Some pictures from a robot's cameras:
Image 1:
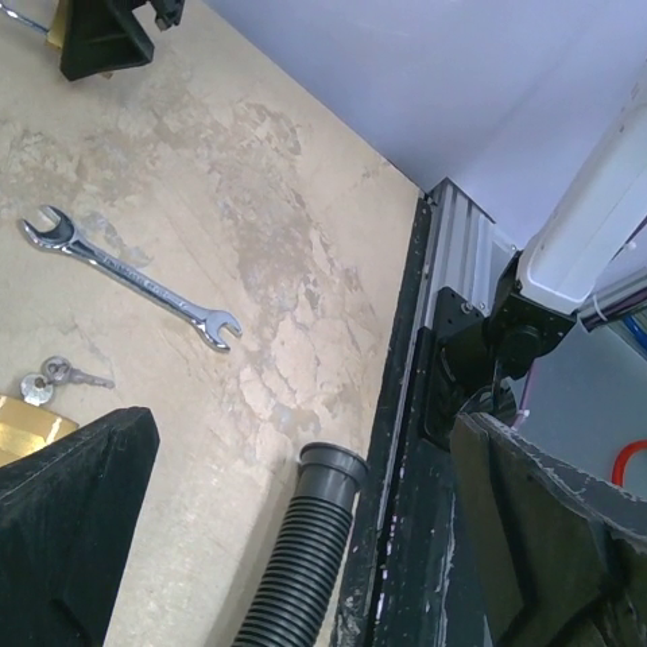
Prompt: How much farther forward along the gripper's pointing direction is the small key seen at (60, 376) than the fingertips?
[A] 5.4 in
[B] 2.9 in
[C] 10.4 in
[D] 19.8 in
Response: A

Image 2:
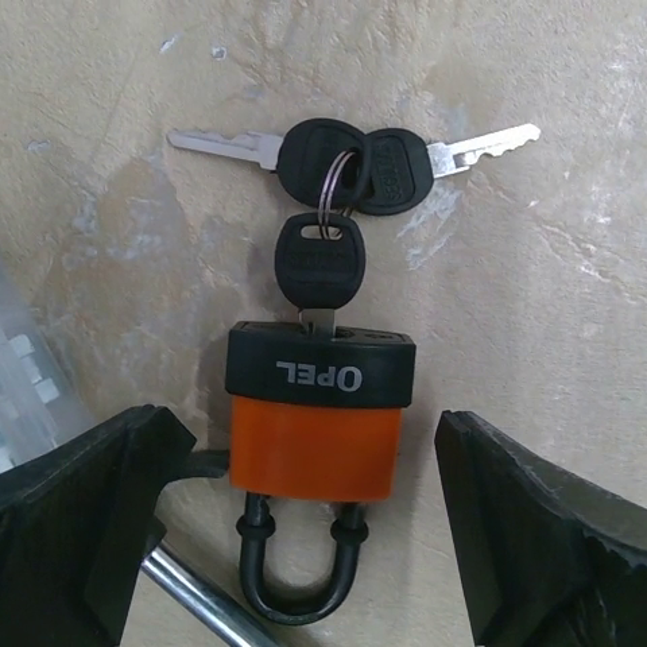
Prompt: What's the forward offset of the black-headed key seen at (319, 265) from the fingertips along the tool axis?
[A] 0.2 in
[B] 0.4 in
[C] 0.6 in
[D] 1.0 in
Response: D

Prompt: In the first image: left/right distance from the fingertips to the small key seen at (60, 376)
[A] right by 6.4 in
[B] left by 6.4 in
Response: B

